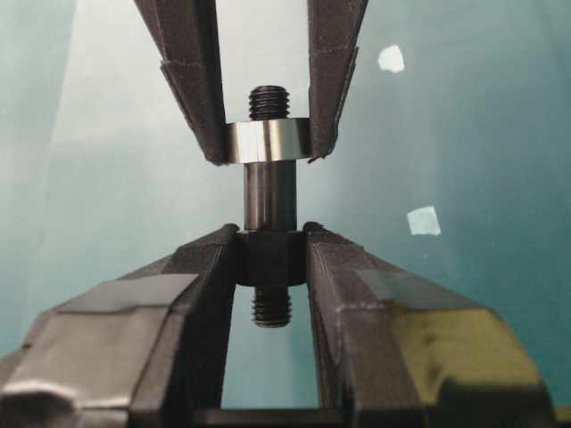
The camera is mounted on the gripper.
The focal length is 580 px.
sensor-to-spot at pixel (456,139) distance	255 millimetres
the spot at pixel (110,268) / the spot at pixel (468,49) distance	196 millimetres
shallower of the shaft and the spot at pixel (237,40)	The shaft
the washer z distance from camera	157 millimetres
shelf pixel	Not visible
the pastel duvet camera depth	Not in view
